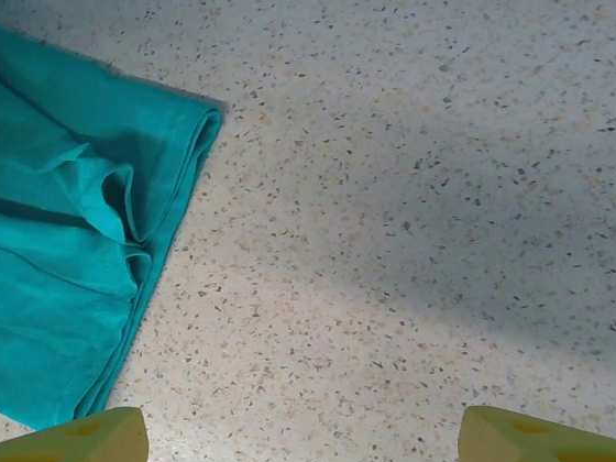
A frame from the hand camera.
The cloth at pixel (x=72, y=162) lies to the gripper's left.
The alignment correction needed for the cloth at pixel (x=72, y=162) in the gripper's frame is 0.119 meters to the left and 0.023 meters up.
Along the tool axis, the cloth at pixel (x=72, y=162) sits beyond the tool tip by 0.157 meters.
